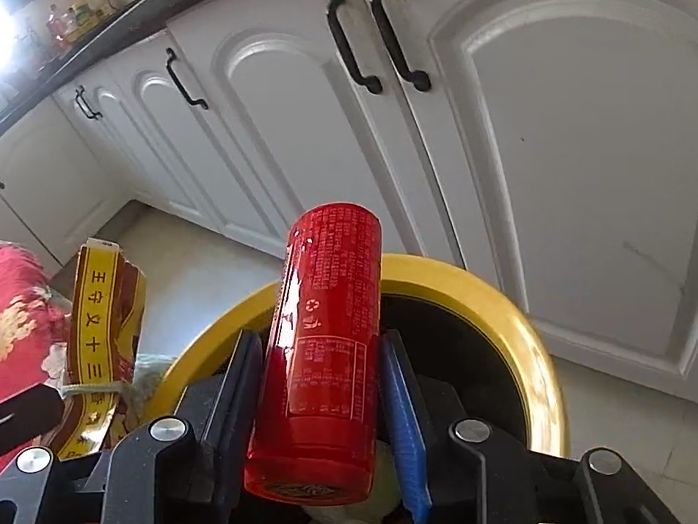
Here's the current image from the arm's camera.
<question>Give me the width of the red can, please.
a. 28 mm
b. 47 mm</question>
<answer>a. 28 mm</answer>
<question>Please compute the straight-line distance between the yellow-rimmed trash bin at pixel 463,333 and the red can at pixel 313,442.
a. 193 mm
b. 609 mm
c. 343 mm
d. 1080 mm</question>
<answer>a. 193 mm</answer>
<question>I'd like the distance from the camera to the yellow-rimmed trash bin.
a. 263 mm
b. 146 mm
c. 860 mm
d. 476 mm</question>
<answer>a. 263 mm</answer>
